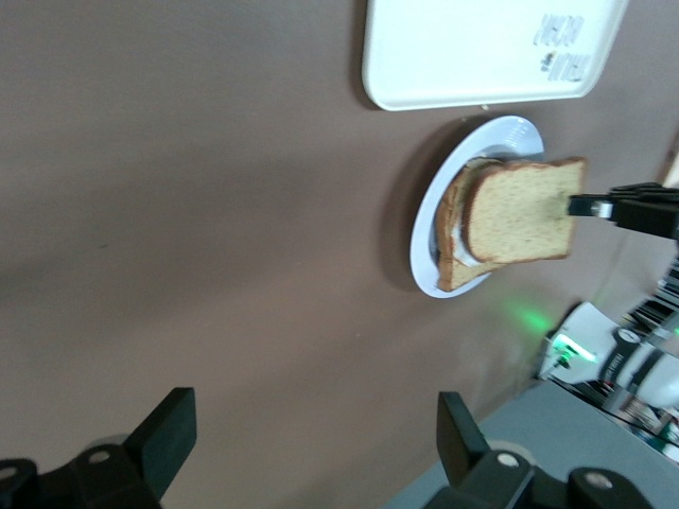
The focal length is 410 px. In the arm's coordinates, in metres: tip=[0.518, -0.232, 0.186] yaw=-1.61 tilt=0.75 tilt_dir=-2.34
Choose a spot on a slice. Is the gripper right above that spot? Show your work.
Slice: pixel (517, 222)
Where the gripper would land: (175, 231)
Error right in the image ≈ 0.346 m
Error up in the image ≈ -0.073 m, after correcting for the viewing angle (in raw pixels, the point is above the landing spot)
Image right, in the arm's axes = (cos(yaw), sin(yaw)) = (cos(-1.61), sin(-1.61)) = (-0.039, -0.999)
Image up, in the arm's axes = (-sin(yaw), cos(yaw)) = (0.999, -0.039)
Move = error right × image right + error up × image up = 0.346 × (-0.039, -0.999) + (-0.073) × (0.999, -0.039) = (-0.086, -0.343) m
Goal = tip + move = (0.518, -0.232) + (-0.086, -0.343) = (0.432, -0.575) m
Length of the move = √((-0.086)² + (-0.343)²) = 0.354 m
Lined up (within 0.02 m)? 0.354 ≥ 0.02, so no
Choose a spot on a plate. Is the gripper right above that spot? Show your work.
Plate: pixel (505, 138)
Where the gripper would land: (175, 231)
Error right in the image ≈ 0.339 m
Error up in the image ≈ 0.016 m
Image right, in the arm's axes = (cos(yaw), sin(yaw)) = (cos(-1.61), sin(-1.61)) = (-0.039, -0.999)
Image up, in the arm's axes = (-sin(yaw), cos(yaw)) = (0.999, -0.039)
Move = error right × image right + error up × image up = 0.339 × (-0.039, -0.999) + 0.016 × (0.999, -0.039) = (0.003, -0.339) m
Goal = tip + move = (0.518, -0.232) + (0.003, -0.339) = (0.521, -0.571) m
Length of the move = √(0.003² + (-0.339)²) = 0.339 m
Lined up (within 0.02 m)? 0.339 ≥ 0.02, so no
